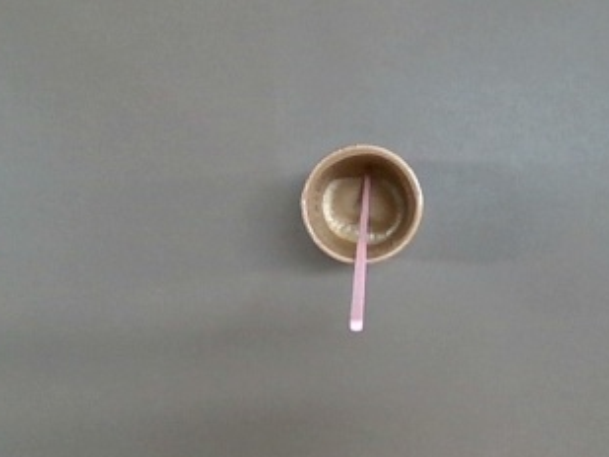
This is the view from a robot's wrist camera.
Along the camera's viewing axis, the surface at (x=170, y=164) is 26 inches out.
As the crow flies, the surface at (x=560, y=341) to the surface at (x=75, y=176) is 17 inches.
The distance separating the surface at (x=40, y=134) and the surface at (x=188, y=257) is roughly 6 inches.
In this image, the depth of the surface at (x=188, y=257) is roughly 26 inches.
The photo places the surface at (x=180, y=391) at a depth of 26 inches.
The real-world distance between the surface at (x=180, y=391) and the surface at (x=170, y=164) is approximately 8 inches.
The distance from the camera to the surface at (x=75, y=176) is 26 inches.
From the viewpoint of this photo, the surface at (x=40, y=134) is 26 inches away.
